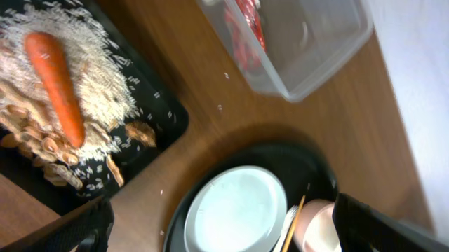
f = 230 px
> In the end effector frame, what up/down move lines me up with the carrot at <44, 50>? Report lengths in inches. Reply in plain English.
A correction of 1.6 in up.
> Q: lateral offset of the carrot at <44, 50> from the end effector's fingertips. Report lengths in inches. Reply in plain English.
7.4 in to the left.
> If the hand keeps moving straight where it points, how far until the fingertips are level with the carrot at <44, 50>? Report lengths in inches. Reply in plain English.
Around 6.9 in forward.
